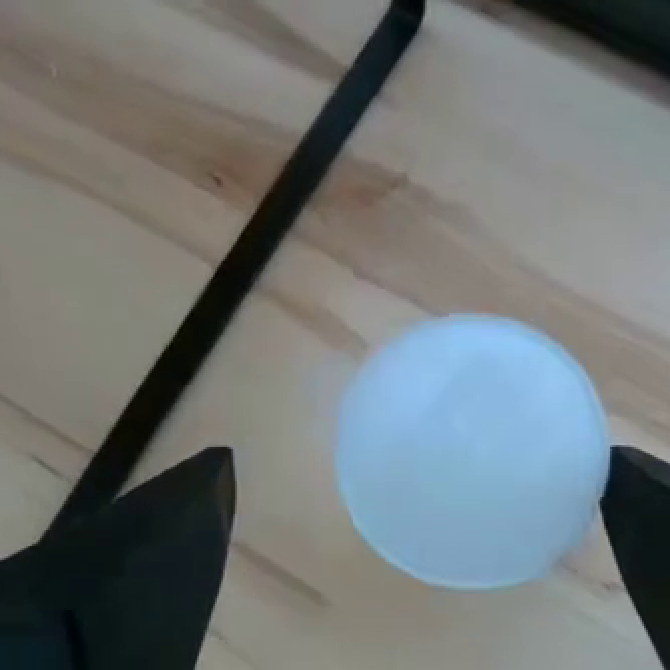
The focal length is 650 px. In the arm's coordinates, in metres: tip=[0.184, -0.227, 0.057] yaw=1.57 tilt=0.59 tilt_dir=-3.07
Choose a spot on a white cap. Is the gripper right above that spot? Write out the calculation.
White cap: at (472, 450)
Spot straight below the gripper: (423, 477)
Error right in the picture ≈ 0.009 m
Error up in the picture ≈ 0.005 m
Picture right, in the arm's axes = (cos(yaw), sin(yaw)) = (cos(1.57), sin(1.57)) = (0.001, 1.000)
Picture up, in the arm's axes = (-sin(yaw), cos(yaw)) = (-1.000, 0.001)
Move = error right × picture right + error up × picture up = 0.009 × (0.001, 1.000) + 0.005 × (-1.000, 0.001) = (-0.005, 0.009) m
New position = tip + move = (0.184, -0.227) + (-0.005, 0.009) = (0.179, -0.218) m
Length of the move = √((-0.005)² + 0.009²) = 0.010 m
Lined up (within 0.02 m)? 0.010 < 0.02, so yes
